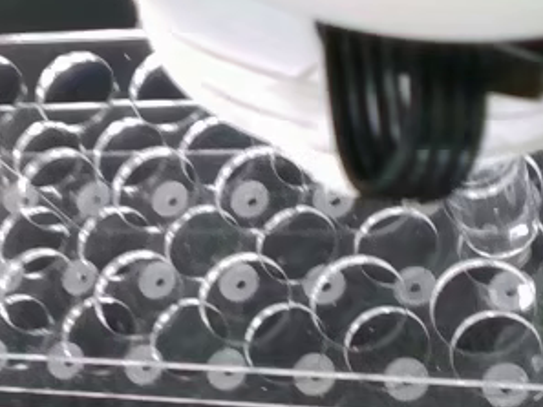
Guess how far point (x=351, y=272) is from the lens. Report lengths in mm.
Approximately 286 mm
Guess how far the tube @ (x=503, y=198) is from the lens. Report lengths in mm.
Approximately 279 mm
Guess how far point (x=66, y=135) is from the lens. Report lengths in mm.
Approximately 316 mm
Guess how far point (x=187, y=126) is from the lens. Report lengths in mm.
Approximately 313 mm
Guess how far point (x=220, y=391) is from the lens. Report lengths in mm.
Approximately 286 mm
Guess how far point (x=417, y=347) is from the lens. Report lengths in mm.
Approximately 275 mm
